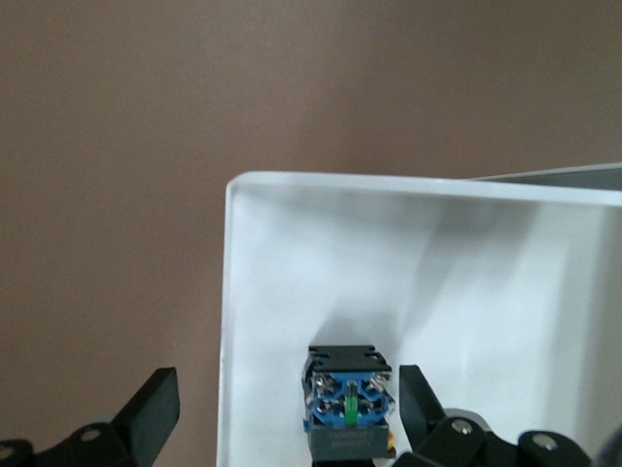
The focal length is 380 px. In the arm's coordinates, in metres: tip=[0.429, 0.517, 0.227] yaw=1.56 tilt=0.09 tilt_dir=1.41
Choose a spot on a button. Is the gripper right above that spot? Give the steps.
Button: pixel (348, 413)
Where the gripper would land: (287, 360)
Offset right in the picture ≈ 0.023 m
Offset up in the picture ≈ -0.013 m
Picture right, in the arm's axes = (cos(yaw), sin(yaw)) = (cos(1.56), sin(1.56)) = (0.011, 1.000)
Picture up, in the arm's axes = (-sin(yaw), cos(yaw)) = (-1.000, 0.011)
Move = offset right × picture right + offset up × picture up = 0.023 × (0.011, 1.000) + (-0.013) × (-1.000, 0.011) = (0.013, 0.023) m
Goal = tip + move = (0.429, 0.517) + (0.013, 0.023) = (0.442, 0.540) m
Distance to move = √(0.013² + 0.023²) = 0.026 m
Lined up (within 0.02 m)? 0.026 ≥ 0.02, so no
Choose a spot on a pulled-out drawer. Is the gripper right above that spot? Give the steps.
Pulled-out drawer: pixel (292, 253)
Where the gripper would land: (287, 360)
Offset right in the picture ≈ 0.002 m
Offset up in the picture ≈ 0.051 m
Picture right, in the arm's axes = (cos(yaw), sin(yaw)) = (cos(1.56), sin(1.56)) = (0.011, 1.000)
Picture up, in the arm's axes = (-sin(yaw), cos(yaw)) = (-1.000, 0.011)
Move = offset right × picture right + offset up × picture up = 0.002 × (0.011, 1.000) + 0.051 × (-1.000, 0.011) = (-0.051, 0.003) m
Goal = tip + move = (0.429, 0.517) + (-0.051, 0.003) = (0.378, 0.520) m
Distance to move = √((-0.051)² + 0.003²) = 0.051 m
Lined up (within 0.02 m)? 0.051 ≥ 0.02, so no
